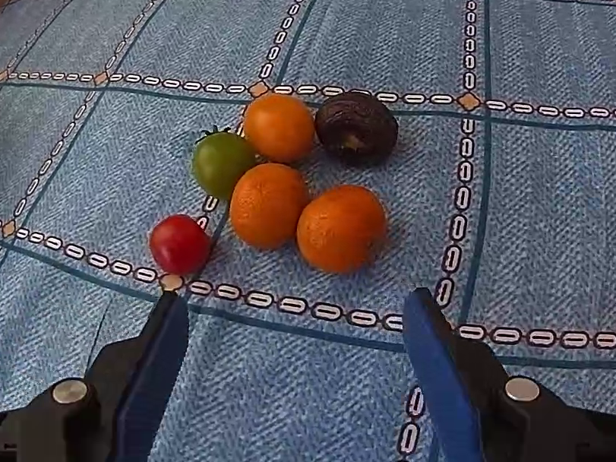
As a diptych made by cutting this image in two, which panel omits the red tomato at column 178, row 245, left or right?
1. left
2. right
2
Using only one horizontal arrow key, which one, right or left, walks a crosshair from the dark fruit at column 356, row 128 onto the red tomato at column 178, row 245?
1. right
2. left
2
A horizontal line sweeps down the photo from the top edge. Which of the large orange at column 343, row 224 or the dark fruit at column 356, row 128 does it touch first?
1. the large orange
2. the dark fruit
2
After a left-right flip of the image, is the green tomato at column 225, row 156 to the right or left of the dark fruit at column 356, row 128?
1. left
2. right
2
